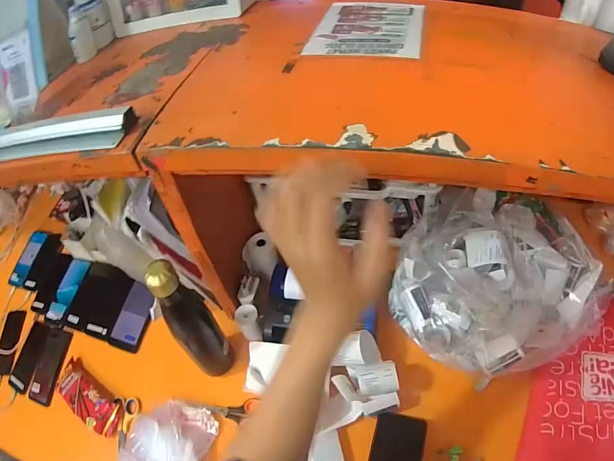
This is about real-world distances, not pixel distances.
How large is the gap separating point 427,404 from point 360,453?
13.2 cm

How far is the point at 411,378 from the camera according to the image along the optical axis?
61.1 cm

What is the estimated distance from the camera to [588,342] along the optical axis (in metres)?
0.520

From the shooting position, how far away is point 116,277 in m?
0.761

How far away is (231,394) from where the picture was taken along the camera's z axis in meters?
0.627

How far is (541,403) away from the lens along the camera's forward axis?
49.4cm

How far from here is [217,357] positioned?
0.612 metres

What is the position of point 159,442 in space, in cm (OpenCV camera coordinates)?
(-25.8, 31.4, 56.2)

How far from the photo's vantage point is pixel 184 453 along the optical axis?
1.780 ft

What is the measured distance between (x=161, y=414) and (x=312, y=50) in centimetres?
57.7

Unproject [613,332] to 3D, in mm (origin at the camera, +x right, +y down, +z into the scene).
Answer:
(498, 166, 525)

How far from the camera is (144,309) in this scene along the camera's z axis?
740 mm

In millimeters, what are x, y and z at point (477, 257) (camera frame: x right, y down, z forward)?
(233, 35, 530)

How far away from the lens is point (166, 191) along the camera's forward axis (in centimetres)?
48.8
